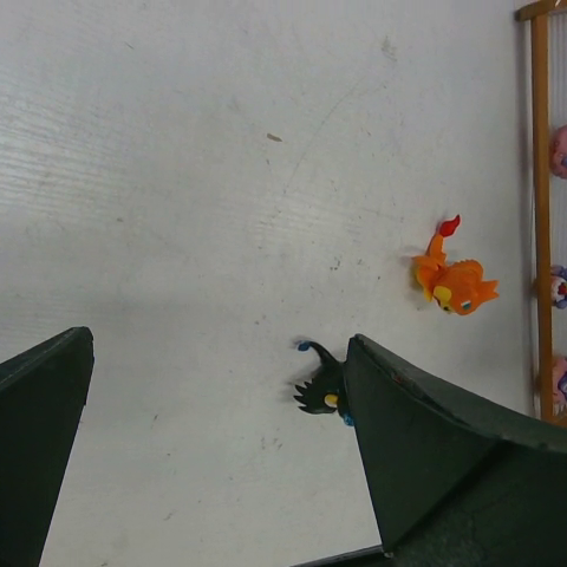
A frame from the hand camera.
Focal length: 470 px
<question>Moving right, would the gripper be retreating from the black winged toy @ (323, 395)? Return JSON.</question>
<answer>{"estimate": false}</answer>
<question>would sliding the gripper to the right take it further from the orange winged toy @ (460, 289)? Return JSON.</question>
<answer>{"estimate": false}</answer>
<question>Looking at the picture, is the black winged toy @ (323, 395) down or up from the orange winged toy @ (460, 289)? Just say which. Return JSON.</question>
<answer>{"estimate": "down"}</answer>
